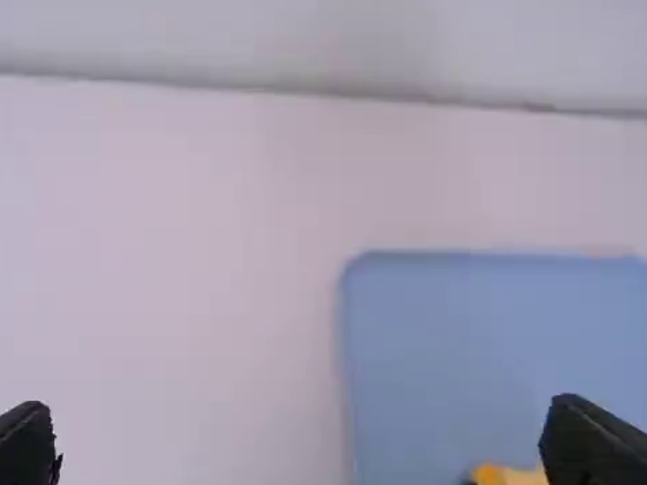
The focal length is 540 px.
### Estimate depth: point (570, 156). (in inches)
19

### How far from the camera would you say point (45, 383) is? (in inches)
13

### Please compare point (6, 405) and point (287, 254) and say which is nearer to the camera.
point (6, 405)

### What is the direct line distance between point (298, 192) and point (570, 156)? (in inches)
10

